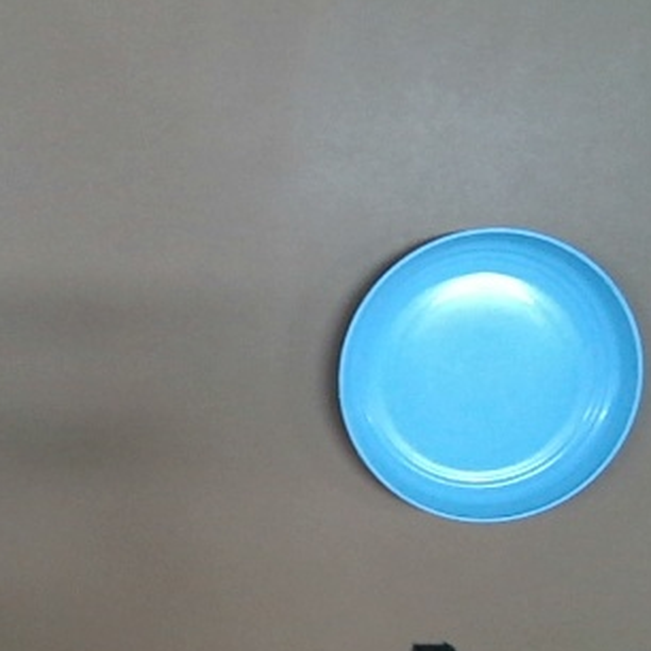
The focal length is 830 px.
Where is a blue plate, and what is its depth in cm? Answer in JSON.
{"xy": [492, 349], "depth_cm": 55.2}
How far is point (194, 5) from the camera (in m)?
0.532
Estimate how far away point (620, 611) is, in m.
0.585
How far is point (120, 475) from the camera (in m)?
0.586
